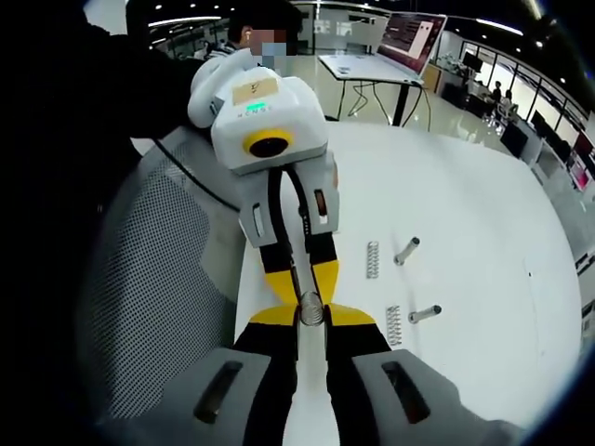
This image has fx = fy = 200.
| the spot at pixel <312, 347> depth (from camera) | 19.5 cm |
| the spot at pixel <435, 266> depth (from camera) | 24.4 cm |
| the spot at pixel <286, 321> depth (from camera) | 9.0 cm |
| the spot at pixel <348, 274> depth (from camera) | 24.8 cm |
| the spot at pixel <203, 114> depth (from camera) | 9.5 cm |
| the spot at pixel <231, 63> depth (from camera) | 9.4 cm |
